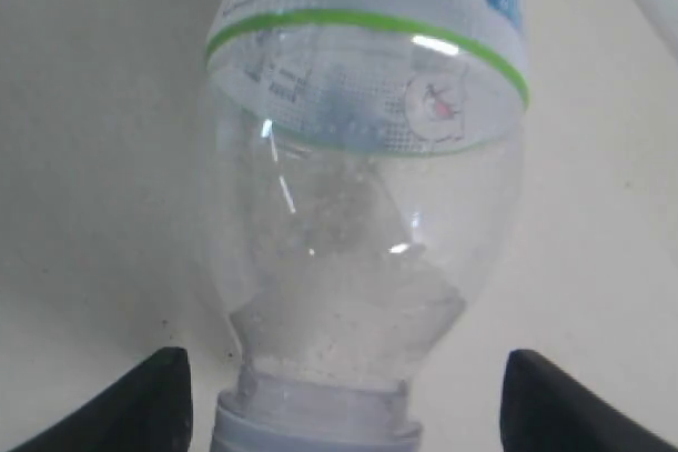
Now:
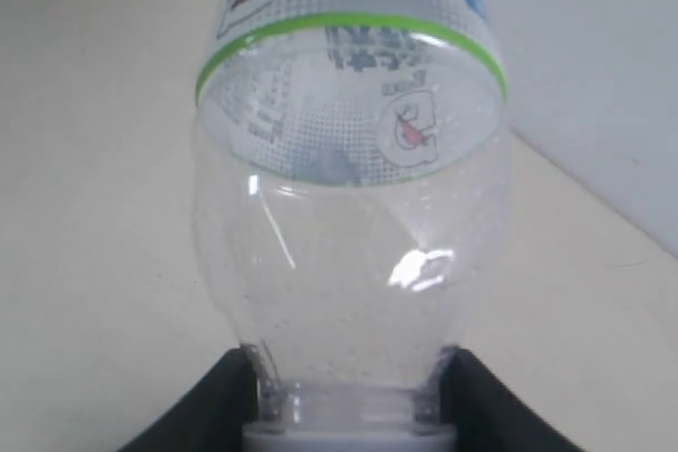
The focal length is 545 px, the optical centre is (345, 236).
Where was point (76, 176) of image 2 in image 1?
[58, 81]
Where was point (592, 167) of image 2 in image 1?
out of view
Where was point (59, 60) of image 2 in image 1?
out of view
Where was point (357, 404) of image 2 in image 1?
moved
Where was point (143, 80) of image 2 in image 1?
out of view
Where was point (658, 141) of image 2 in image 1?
out of view
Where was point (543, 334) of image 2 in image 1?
out of view
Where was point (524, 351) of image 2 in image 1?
out of view
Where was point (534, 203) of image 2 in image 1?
out of view
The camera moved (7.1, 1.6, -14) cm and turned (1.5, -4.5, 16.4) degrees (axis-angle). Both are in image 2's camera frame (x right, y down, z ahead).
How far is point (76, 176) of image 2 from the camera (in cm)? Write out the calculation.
In image 1: (58, 81)
Lens distortion: small
Without the rotation = (58, 81) rotated by (-1.5, 4.5, -16.4) degrees = (83, 179)
Parallax in x = 83 − 76 = 7 px, too small to triangulate
Depth ≈ 28.6 cm
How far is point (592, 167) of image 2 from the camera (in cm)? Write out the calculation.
In image 1: out of view, so can't triangulate
Depth ≈ 30.3 cm
